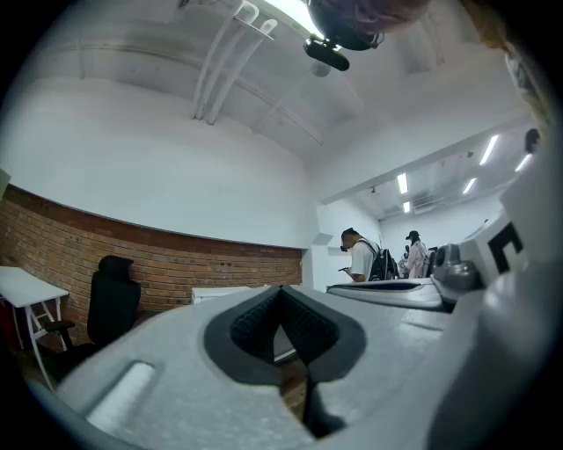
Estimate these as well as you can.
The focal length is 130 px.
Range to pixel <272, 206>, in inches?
66
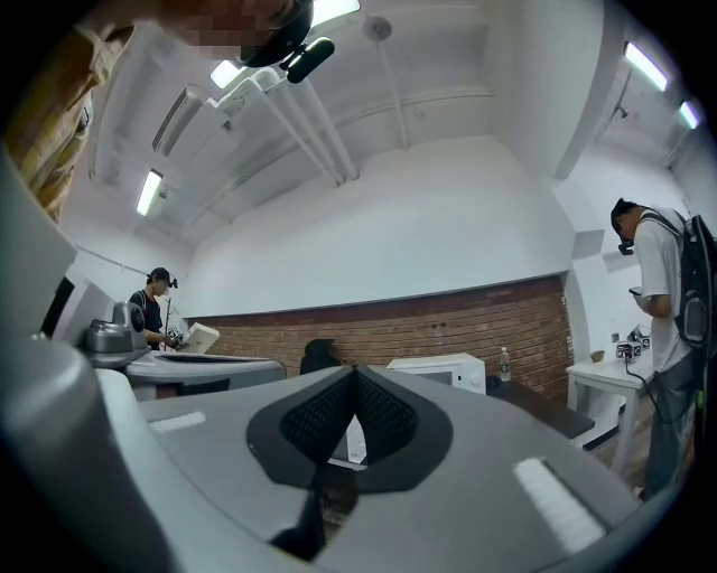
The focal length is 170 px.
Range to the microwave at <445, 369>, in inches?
27
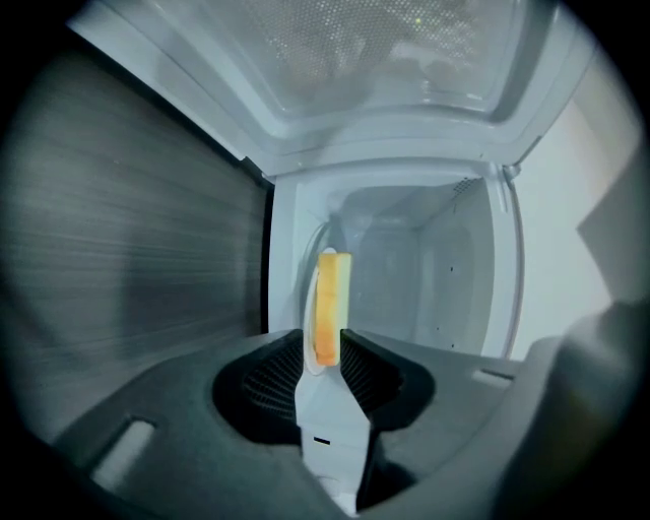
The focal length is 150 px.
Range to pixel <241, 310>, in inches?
5
